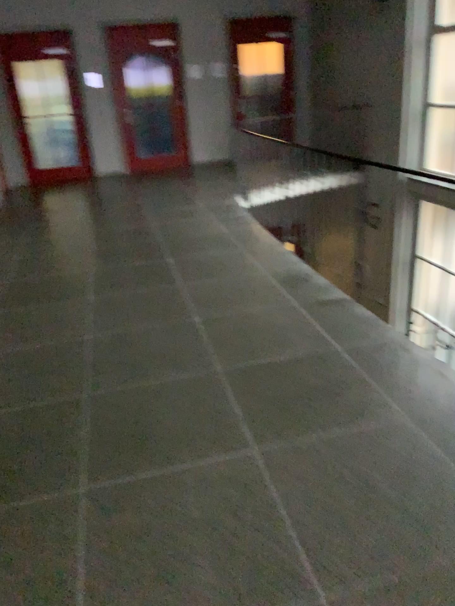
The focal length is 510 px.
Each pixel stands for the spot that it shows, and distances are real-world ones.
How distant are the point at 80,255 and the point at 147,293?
1292 mm

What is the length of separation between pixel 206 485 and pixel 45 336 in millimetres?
1764

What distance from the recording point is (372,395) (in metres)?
2.38

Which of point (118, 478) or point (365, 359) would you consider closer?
point (118, 478)

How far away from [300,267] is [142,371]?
6.04ft

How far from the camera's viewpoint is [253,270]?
409 cm

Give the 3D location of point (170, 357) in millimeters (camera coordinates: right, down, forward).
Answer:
(-314, 343, 2838)

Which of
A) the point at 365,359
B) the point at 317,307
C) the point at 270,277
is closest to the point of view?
the point at 365,359

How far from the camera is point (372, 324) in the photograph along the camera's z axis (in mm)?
3055

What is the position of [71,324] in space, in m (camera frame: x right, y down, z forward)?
(-1.03, 0.19, 3.35)

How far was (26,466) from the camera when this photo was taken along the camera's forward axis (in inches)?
81.8

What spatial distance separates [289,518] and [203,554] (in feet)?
1.03

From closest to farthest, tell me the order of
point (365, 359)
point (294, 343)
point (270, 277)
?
point (365, 359), point (294, 343), point (270, 277)

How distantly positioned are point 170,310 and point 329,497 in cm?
191

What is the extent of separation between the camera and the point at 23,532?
5.77ft

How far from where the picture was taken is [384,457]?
1.98m

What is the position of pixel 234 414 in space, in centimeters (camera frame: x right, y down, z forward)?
(4, 54, 230)

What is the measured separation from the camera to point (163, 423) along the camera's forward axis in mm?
2273

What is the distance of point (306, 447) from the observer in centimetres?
206

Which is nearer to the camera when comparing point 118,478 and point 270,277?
point 118,478

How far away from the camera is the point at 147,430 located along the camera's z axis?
2.23 meters

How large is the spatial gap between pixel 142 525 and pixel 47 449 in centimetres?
65
